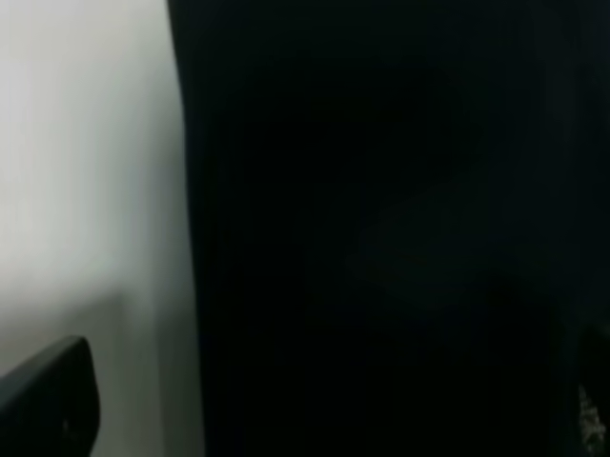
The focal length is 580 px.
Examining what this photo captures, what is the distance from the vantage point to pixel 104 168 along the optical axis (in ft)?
0.485

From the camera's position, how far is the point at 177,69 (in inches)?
5.92

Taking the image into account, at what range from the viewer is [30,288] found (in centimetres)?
14.1

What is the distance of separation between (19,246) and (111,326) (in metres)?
0.029

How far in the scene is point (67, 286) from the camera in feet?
0.465

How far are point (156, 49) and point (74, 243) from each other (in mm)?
53

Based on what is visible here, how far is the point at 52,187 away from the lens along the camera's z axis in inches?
5.63

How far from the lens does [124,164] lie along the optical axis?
0.490ft

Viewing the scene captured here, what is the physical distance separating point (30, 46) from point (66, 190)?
0.035 m

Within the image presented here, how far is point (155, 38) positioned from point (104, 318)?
7.2cm

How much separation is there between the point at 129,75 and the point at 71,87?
0.56 inches

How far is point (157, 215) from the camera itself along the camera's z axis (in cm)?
14.9

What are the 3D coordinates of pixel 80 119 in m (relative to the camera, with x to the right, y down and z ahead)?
(-0.056, -0.026, 0.145)

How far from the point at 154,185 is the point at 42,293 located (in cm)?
3.8

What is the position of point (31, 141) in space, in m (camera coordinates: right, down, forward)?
(-0.065, -0.020, 0.140)

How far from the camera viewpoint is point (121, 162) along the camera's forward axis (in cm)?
14.9

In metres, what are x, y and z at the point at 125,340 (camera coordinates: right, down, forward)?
(-0.045, 0.029, 0.147)

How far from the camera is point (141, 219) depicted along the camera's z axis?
0.486ft
